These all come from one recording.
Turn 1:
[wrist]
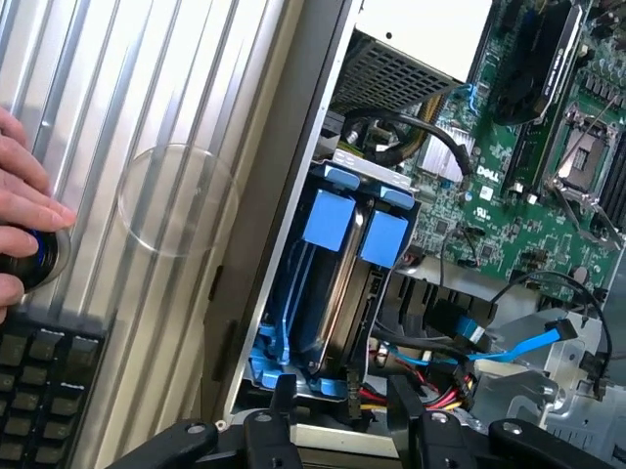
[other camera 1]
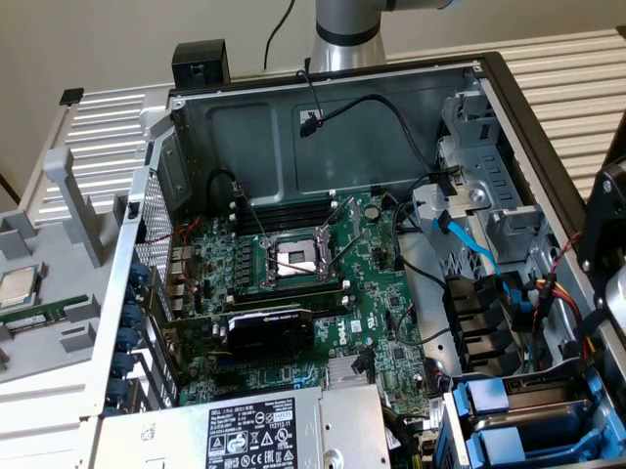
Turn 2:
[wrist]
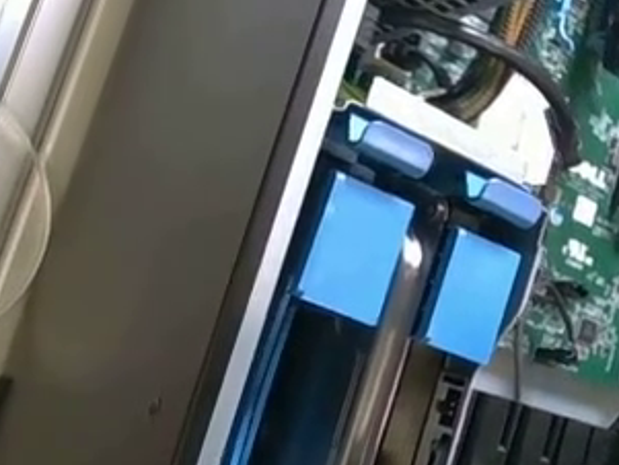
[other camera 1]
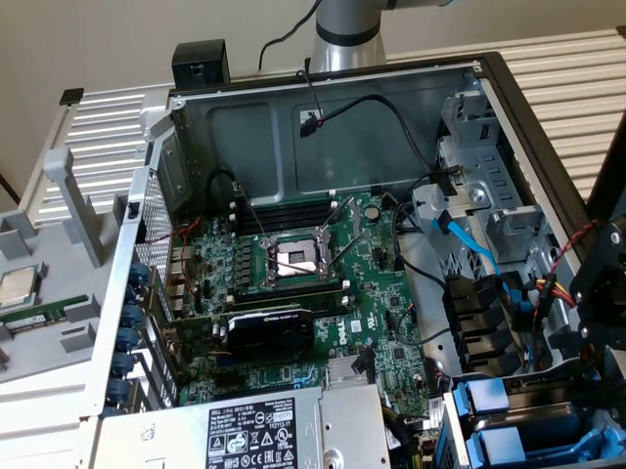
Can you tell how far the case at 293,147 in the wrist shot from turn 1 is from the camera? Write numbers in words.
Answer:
Eighteen centimetres
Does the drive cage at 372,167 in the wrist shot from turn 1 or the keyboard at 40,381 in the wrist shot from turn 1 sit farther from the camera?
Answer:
The keyboard
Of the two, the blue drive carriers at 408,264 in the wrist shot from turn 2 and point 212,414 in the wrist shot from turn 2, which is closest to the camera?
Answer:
Point 212,414 in the wrist shot from turn 2
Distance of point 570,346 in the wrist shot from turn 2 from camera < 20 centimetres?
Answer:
No
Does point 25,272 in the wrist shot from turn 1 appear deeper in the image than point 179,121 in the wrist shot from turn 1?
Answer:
No
